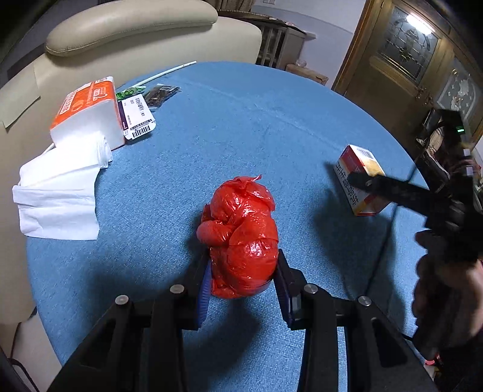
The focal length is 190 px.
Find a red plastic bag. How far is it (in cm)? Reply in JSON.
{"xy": [237, 228], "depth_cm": 9.6}
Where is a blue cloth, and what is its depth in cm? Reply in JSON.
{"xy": [237, 118], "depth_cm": 26.2}
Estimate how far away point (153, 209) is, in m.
0.158
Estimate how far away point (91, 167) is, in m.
0.137
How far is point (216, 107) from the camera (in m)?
0.275
